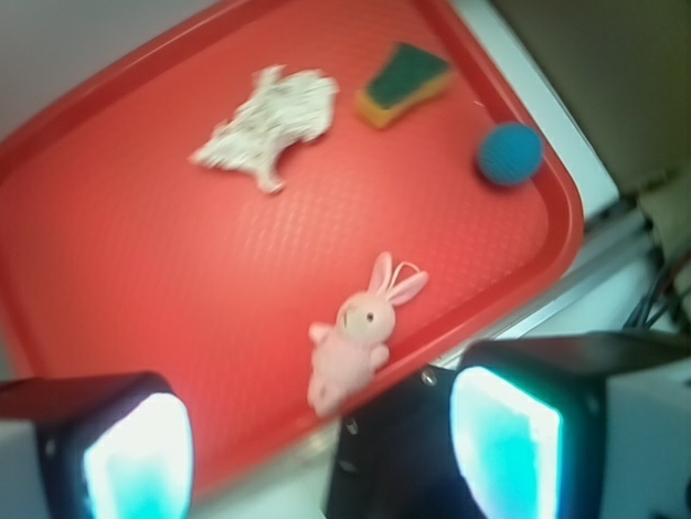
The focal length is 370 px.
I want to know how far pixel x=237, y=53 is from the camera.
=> Relative to the camera, pixel x=237, y=53 sits at a depth of 269 mm.
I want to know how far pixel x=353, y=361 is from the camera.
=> Relative to the camera, pixel x=353, y=361 sits at a depth of 221 mm.
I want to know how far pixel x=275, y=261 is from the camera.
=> Relative to the camera, pixel x=275, y=261 sits at a depth of 254 mm.
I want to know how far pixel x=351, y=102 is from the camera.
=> Relative to the camera, pixel x=351, y=102 sits at a depth of 268 mm.
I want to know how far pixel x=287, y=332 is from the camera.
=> Relative to the camera, pixel x=287, y=332 sits at a depth of 249 mm.
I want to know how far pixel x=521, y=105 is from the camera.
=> Relative to the camera, pixel x=521, y=105 sits at a depth of 258 mm.
